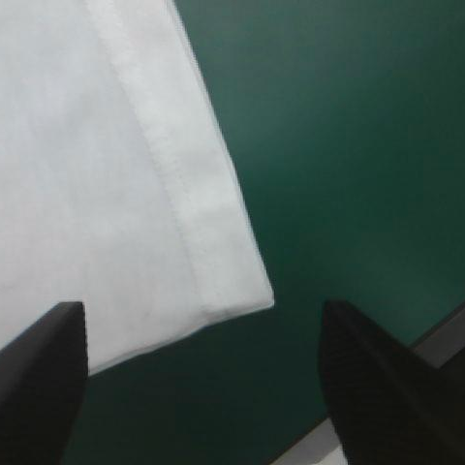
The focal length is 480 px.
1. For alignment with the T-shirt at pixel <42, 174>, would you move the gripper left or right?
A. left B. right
A
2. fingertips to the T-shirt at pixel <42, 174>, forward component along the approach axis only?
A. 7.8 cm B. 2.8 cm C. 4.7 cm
C
